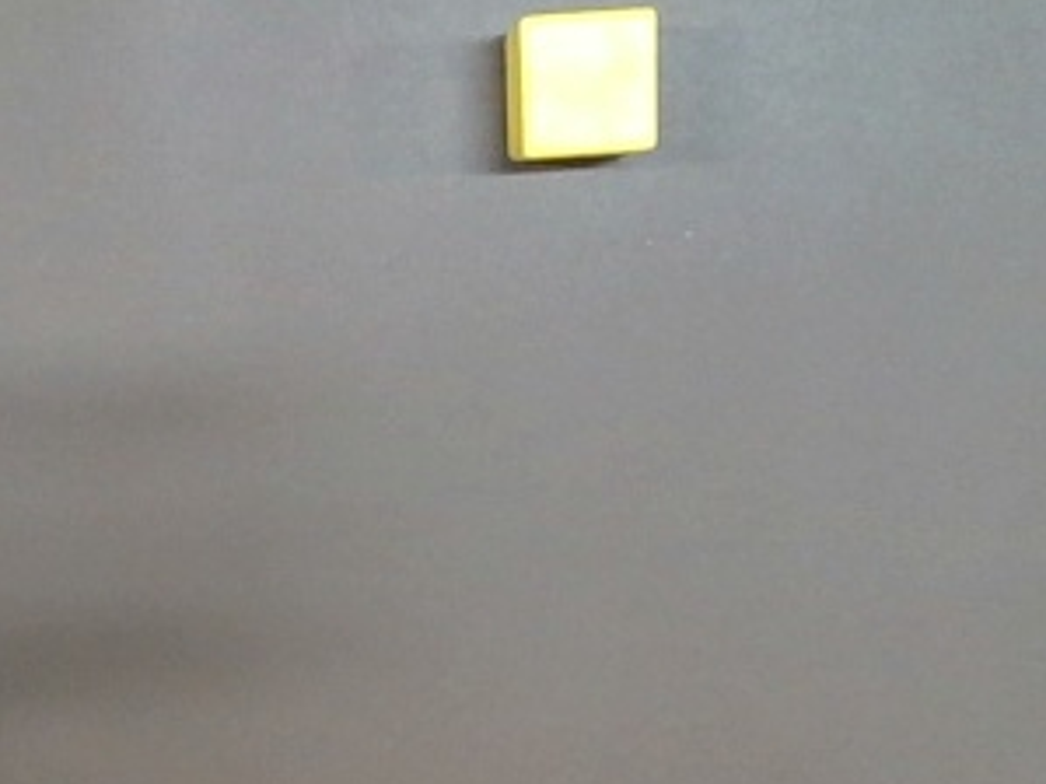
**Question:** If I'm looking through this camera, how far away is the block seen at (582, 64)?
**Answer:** 50.3 centimeters

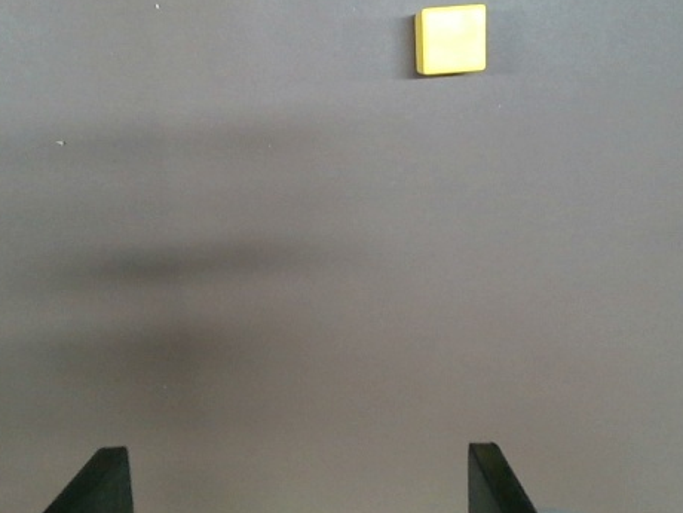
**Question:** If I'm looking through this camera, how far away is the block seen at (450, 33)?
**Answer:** 46.0 centimeters

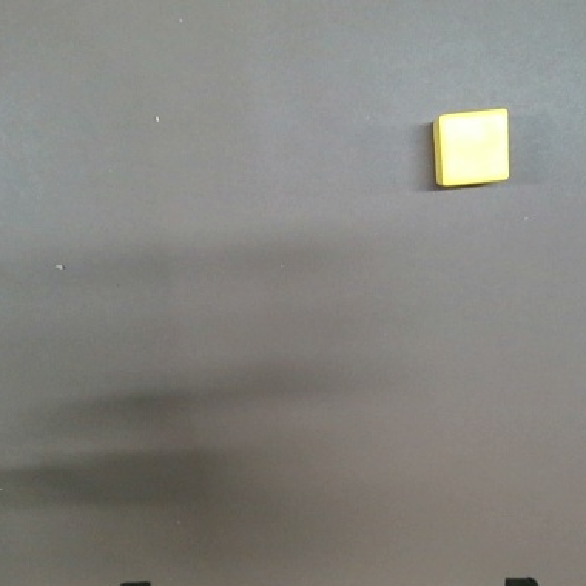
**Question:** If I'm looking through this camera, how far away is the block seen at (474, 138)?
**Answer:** 44.4 centimeters

